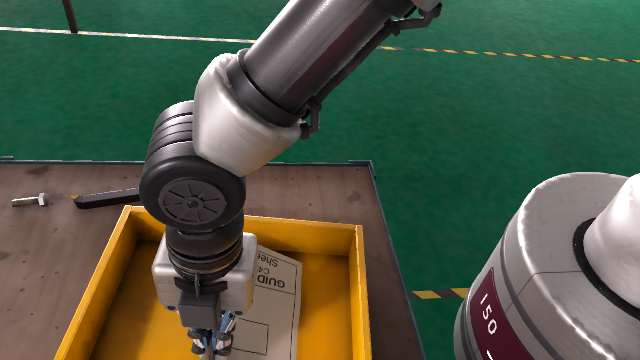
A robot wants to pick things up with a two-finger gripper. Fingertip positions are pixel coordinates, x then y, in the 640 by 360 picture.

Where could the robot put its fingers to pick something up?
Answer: [[28, 218], [41, 190]]

